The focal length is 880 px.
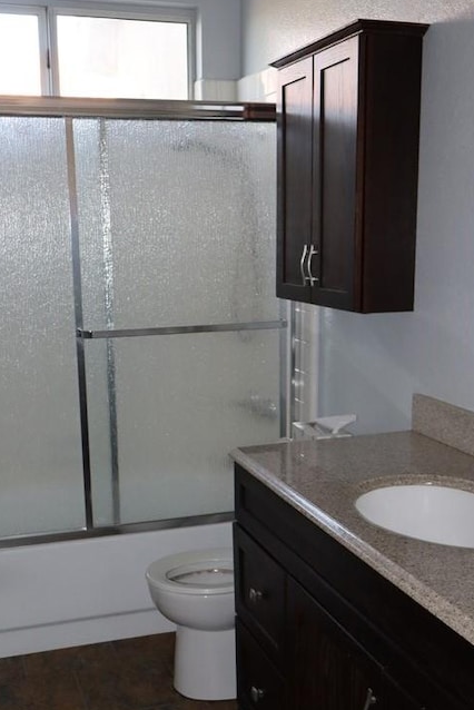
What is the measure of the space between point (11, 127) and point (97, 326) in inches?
27.2

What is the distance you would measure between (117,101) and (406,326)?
1.20 metres

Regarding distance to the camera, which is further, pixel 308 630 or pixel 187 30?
pixel 187 30

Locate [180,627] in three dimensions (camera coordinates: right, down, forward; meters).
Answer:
(-0.17, 0.84, 2.66)

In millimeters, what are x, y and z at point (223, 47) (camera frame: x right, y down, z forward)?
(-59, -1301, 3848)

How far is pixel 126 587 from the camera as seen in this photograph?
3.12 meters

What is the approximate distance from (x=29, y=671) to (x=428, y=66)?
7.32 ft

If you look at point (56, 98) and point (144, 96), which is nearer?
point (56, 98)

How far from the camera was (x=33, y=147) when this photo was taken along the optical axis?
9.49 ft

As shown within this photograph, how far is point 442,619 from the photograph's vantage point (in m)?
1.31

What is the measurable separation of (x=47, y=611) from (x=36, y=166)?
4.94ft

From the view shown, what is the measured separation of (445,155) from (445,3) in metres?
0.37

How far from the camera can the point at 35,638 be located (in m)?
3.03

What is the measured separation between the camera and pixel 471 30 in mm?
2151

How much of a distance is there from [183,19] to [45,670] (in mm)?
2726

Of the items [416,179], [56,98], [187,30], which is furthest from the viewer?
[187,30]

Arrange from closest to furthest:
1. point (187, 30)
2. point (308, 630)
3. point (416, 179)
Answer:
1. point (308, 630)
2. point (416, 179)
3. point (187, 30)

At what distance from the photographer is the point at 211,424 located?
127 inches

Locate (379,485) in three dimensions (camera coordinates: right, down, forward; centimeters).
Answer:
(32, 29, 195)

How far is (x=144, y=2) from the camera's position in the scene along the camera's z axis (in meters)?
3.80

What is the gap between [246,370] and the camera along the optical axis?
3.25m

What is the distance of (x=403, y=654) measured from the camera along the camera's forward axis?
144 cm
